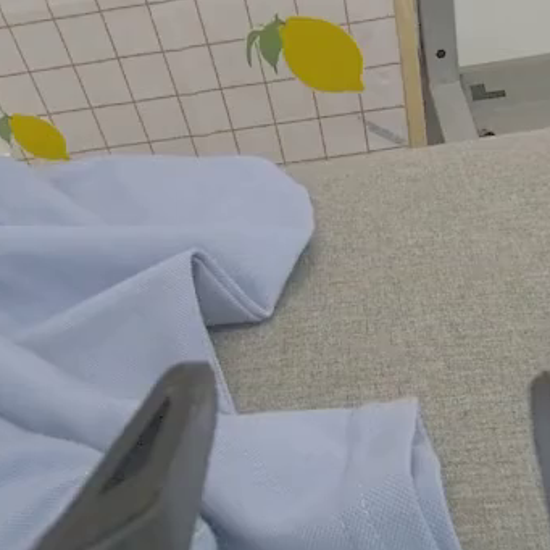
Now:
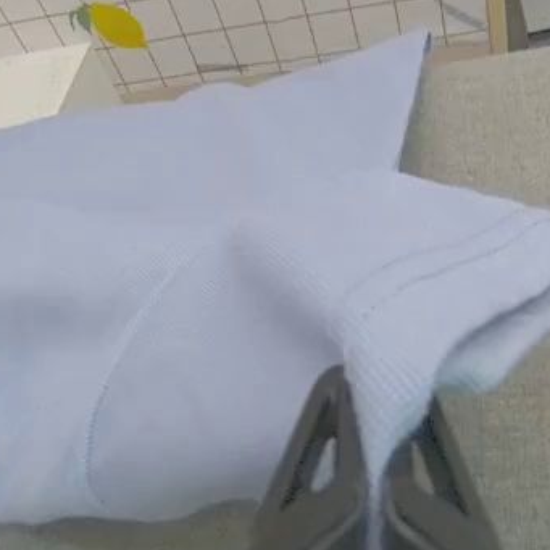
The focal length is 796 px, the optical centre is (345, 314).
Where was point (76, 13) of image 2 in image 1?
out of view
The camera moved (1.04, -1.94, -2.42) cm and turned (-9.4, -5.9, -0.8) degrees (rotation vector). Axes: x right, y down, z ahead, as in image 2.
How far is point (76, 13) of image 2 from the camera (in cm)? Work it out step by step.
Same point in image 1: out of view, so can't triangulate
Estimated depth: about 89.2 cm
